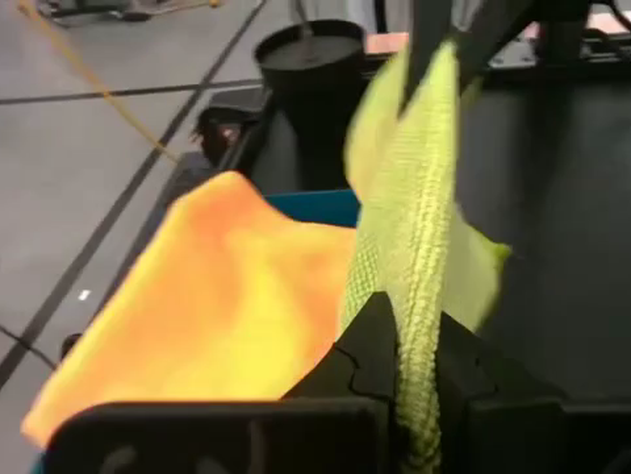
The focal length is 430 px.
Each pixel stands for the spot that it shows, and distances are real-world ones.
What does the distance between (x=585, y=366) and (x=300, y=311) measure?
183mm

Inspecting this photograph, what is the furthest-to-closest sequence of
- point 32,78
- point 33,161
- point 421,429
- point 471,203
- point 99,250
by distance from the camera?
1. point 32,78
2. point 33,161
3. point 99,250
4. point 471,203
5. point 421,429

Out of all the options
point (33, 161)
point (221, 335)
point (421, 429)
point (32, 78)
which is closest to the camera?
point (421, 429)

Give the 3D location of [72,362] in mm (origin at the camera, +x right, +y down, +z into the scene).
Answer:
(-115, 60, 214)

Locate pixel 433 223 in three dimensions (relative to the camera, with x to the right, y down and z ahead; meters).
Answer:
(0.026, -0.003, 0.092)

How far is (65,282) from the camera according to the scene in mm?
1534

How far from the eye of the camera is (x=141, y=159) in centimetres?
197.3

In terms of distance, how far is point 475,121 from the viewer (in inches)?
17.03

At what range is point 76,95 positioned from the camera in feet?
8.31

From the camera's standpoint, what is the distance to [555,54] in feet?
1.49

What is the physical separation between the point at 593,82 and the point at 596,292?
279 mm

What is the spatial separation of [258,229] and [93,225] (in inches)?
66.43

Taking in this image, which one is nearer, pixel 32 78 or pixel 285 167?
pixel 285 167

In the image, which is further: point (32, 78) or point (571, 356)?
point (32, 78)

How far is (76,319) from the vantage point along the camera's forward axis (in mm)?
1411

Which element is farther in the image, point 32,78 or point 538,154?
point 32,78

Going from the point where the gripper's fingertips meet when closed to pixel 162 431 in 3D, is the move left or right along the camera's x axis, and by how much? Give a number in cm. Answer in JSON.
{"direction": "left", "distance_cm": 3.4}

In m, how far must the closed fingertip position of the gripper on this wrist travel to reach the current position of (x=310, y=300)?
0.12

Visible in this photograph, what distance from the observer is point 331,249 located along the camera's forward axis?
24.7 centimetres

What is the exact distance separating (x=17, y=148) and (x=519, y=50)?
2.47 m

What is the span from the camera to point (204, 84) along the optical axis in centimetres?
236.1

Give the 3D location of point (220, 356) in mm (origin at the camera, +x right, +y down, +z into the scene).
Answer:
(-47, 60, 219)

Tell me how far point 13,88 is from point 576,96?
10.611ft

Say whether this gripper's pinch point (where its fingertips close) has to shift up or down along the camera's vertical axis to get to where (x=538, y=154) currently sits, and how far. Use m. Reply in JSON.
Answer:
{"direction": "up", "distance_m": 0.097}

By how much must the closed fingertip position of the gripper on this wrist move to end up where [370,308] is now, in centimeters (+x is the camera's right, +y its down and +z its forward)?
(-0.9, -0.4, -1.3)

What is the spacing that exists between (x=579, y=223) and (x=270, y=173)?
29.3 cm

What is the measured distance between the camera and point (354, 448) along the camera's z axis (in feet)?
0.12
